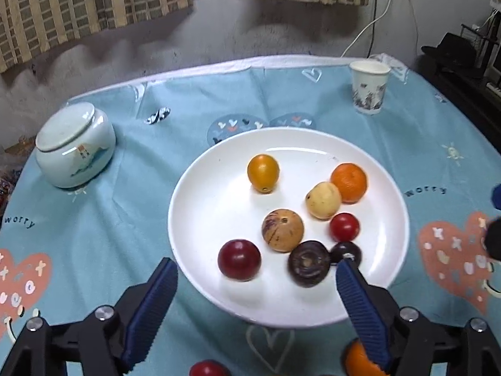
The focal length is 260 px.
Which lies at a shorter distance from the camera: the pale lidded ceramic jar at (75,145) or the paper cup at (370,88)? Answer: The pale lidded ceramic jar
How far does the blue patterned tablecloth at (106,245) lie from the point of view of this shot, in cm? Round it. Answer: About 26 centimeters
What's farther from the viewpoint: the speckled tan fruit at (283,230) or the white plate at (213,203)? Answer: The white plate
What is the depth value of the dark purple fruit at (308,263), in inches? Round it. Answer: About 9 inches
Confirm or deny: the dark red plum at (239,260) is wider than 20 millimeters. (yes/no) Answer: Yes
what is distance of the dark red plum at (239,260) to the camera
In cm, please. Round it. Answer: About 22 centimeters
